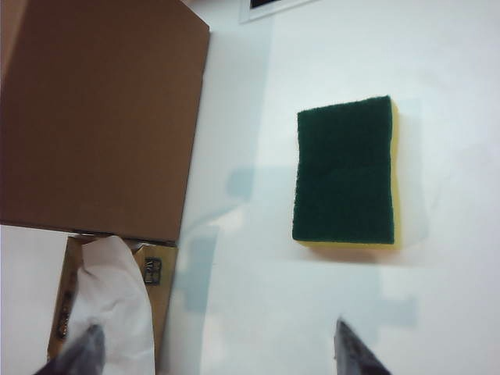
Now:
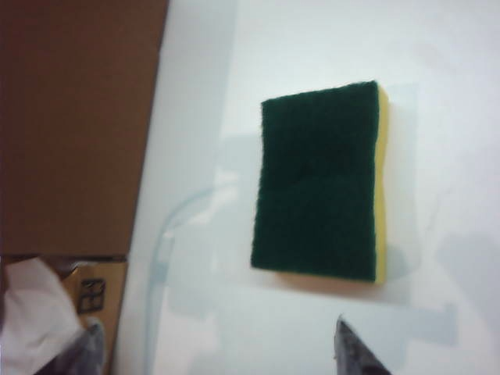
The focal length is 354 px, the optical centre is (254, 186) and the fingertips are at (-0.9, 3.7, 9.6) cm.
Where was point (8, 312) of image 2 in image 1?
[80, 284]
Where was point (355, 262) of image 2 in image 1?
[377, 231]
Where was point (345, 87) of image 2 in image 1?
[365, 101]
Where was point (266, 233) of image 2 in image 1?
[304, 213]
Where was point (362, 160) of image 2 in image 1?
[380, 154]
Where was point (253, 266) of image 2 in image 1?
[293, 238]
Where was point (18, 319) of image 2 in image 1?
[91, 288]
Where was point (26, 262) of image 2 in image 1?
[104, 239]
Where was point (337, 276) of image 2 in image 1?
[363, 242]
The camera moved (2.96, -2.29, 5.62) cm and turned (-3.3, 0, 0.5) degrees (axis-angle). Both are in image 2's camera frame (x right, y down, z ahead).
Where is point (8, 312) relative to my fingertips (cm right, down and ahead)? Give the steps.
Match in image 1: (80, 284)
Lens distortion: small
Without the rotation = (80, 284) rotated by (3.3, 0, -0.5) degrees = (83, 264)
Shift in x = 83 − 8 = 75 px
Pixels from centre = 83 − 254 = -171 px
Depth = (focal length × move right − pixels from centre × move ahead) / shift = (354 × 2.96 − (-171) × 5.62) / 75 = (1047.84 − (-961.02)) / 75 = 2008.86 / 75 = 26.8 cm
Right of the camera = (x − centre x) × depth / focal length = (8 − 254) × 26.8 / 354 = -18.6 cm
Down from the camera = (y − centre y) × depth / focal length = (312 − 186) × 26.8 / 354 = 9.5 cm
Offset = (right, down, depth) − fingertips = (-18.6, 9.5, 26.8) − (-0.9, 3.7, 9.6) = (-17.7, 5.8, 17.2) cm
Between the fingers? no
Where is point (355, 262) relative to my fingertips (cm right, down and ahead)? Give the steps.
Match in image 1: (377, 231)
Lens distortion: small
Without the rotation = (377, 231) rotated by (3.3, 0, -0.5) degrees = (377, 209)
Shift in y = 209 − 262 = -53 px
Pixels from centre = 209 − 186 = 23 px
Depth = (focal length × move down − pixels from centre × move ahead) / shift = (354 × (-2.29) − 23 × 5.62) / (-53) = (-810.66 − 129.26) / (-53) = -939.92 / (-53) = 17.7 cm
Right of the camera = (x − centre x) × depth / focal length = (355 − 254) × 17.7 / 354 = 5.0 cm
Down from the camera = (y − centre y) × depth / focal length = (262 − 186) × 17.7 / 354 = 3.8 cm
Offset = (right, down, depth) − fingertips = (5.0, 3.8, 17.7) − (-0.9, 3.7, 9.6) = (5.9, 0.1, 8.1) cm
Between the fingers? no
